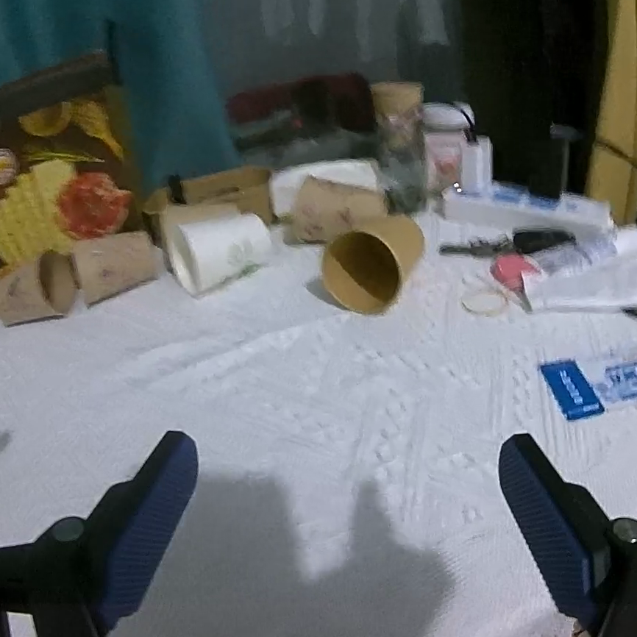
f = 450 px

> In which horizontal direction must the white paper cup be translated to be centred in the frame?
right
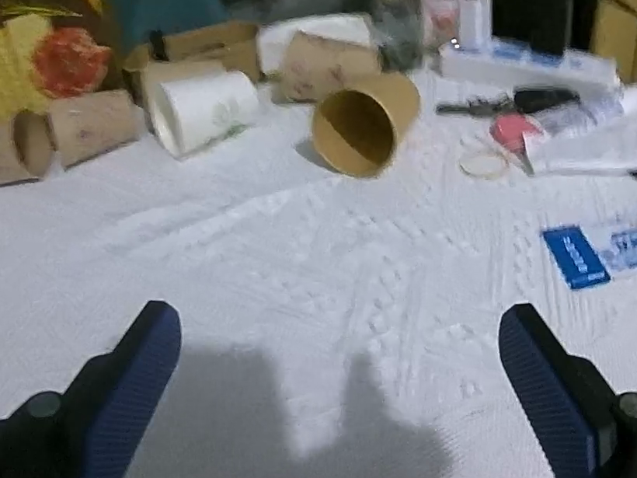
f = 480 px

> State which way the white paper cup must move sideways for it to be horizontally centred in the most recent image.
right
